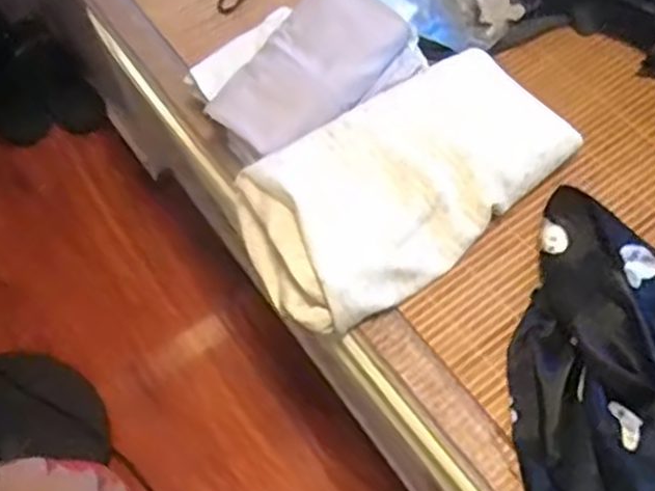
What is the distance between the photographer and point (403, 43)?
2.737 ft

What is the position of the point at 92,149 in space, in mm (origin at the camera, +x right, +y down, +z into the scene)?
(-461, -188, 1518)

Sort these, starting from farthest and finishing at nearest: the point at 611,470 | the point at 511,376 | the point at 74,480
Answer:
the point at 511,376, the point at 611,470, the point at 74,480

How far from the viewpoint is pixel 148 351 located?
1668 mm

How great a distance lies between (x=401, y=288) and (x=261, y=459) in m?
0.496

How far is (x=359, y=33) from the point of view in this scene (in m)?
0.815

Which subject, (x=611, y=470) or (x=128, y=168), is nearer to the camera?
(x=611, y=470)

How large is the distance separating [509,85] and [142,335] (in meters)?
1.093

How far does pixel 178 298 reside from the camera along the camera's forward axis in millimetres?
1642

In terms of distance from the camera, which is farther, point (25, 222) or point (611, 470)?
point (25, 222)

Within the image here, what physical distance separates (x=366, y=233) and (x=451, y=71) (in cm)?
20.5

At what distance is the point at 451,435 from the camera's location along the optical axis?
0.693m

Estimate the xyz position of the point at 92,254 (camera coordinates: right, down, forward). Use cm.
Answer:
(-48.1, 1.9, 158.9)

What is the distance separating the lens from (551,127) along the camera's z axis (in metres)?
0.796

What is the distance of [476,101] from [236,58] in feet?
0.910

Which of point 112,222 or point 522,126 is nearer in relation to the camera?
point 522,126

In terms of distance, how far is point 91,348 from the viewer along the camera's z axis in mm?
1637

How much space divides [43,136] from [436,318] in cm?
101.6

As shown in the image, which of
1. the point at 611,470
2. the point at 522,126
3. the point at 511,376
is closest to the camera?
the point at 611,470

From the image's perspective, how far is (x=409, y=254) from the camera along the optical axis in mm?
745

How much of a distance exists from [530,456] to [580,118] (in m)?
0.404

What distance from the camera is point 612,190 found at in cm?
81.0

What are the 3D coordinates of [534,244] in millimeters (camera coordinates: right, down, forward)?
(211, -1, 772)
